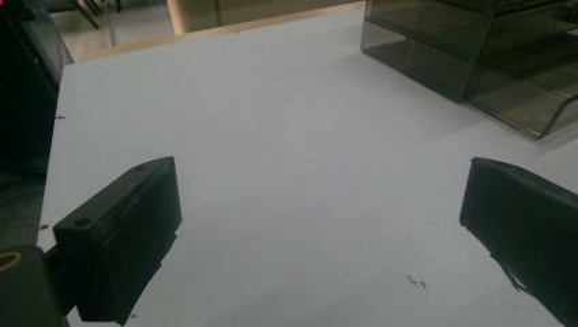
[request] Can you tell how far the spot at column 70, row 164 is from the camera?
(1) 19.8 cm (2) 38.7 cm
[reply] (1) 19.8 cm
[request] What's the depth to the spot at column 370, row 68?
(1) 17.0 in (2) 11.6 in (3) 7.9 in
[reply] (2) 11.6 in
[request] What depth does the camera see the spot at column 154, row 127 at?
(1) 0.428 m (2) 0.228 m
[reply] (2) 0.228 m
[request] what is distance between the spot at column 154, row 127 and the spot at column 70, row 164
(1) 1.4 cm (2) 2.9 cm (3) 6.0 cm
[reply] (3) 6.0 cm
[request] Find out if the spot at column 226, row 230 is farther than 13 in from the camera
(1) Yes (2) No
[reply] (2) No
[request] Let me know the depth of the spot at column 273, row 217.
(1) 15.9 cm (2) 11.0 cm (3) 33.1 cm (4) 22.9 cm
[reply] (1) 15.9 cm
